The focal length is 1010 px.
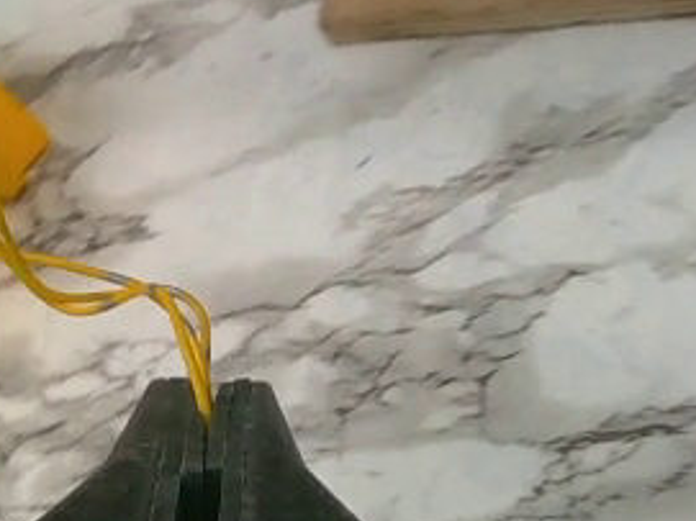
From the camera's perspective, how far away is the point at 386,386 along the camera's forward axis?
0.961 ft

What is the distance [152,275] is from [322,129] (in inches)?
3.06

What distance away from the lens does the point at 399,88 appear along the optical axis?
348 millimetres

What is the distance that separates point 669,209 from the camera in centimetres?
28.9

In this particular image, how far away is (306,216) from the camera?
33.4 cm

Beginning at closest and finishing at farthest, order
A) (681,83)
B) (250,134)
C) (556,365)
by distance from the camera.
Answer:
(556,365) → (681,83) → (250,134)

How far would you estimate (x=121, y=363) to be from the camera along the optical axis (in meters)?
0.332

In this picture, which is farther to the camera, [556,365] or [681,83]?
[681,83]

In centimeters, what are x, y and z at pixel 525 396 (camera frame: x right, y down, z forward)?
(4.7, 3.7, 27.6)

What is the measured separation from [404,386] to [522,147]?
8.4 centimetres

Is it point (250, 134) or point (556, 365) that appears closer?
point (556, 365)

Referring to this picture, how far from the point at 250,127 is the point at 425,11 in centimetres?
7.4

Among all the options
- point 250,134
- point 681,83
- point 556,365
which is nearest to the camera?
point 556,365

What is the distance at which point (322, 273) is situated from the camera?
12.62 inches

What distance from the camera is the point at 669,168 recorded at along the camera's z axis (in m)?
0.295

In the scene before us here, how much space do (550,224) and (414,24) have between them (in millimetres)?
94

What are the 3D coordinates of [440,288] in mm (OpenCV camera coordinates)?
(27, 8, 302)

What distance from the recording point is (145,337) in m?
0.334

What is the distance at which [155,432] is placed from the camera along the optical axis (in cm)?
11.6

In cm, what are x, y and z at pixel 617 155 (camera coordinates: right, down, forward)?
(7.8, -3.1, 30.3)

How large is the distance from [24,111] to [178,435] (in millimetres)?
298

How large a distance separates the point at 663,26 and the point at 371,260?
0.115 meters
